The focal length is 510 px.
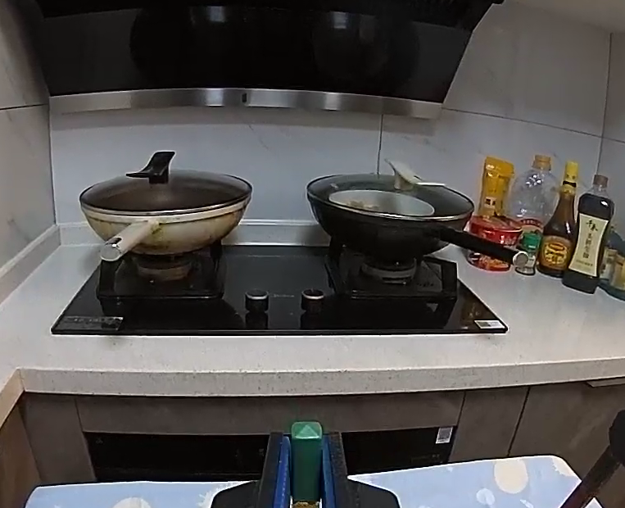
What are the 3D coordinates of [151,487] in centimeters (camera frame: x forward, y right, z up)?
(48.2, -17.4, -24.8)

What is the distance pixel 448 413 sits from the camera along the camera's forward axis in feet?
2.429

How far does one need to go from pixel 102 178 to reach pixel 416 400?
0.870 meters

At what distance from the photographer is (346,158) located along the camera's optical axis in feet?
3.885

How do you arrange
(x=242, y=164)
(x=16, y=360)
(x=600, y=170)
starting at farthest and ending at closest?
(x=600, y=170)
(x=242, y=164)
(x=16, y=360)

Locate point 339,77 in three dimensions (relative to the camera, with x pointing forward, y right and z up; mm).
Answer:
(1043, 58, 382)

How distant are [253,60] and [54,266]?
60.9 centimetres

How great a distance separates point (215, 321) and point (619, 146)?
1138 millimetres

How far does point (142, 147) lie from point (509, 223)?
34.76 inches

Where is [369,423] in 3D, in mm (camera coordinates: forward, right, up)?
(722, 87, -252)

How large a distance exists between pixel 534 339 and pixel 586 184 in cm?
65.4

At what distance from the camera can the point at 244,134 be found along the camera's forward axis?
1136 mm

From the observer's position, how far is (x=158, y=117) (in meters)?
1.097

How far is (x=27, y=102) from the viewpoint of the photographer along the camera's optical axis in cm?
92.1

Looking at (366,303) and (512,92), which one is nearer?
(366,303)

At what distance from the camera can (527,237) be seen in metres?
1.120

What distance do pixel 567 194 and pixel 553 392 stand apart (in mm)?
528

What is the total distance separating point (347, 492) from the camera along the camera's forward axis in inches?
3.50

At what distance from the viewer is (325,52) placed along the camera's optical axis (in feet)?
3.257

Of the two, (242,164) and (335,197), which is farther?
(242,164)

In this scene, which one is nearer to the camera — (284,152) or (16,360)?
(16,360)

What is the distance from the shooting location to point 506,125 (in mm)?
1211

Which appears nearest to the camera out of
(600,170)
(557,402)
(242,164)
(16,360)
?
(16,360)
